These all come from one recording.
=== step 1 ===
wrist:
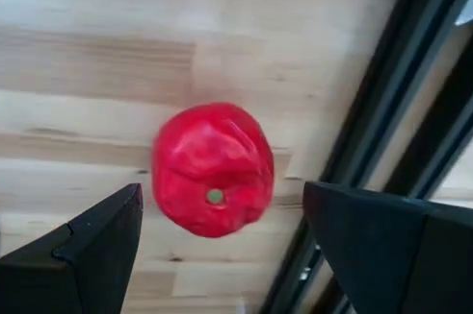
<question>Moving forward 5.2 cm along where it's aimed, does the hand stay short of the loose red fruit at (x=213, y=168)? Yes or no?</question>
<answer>no</answer>
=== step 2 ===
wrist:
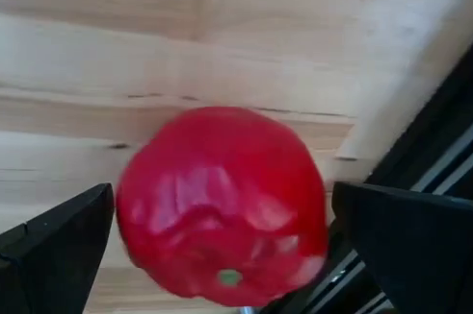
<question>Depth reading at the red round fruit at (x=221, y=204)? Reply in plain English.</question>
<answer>About 8.4 cm.</answer>
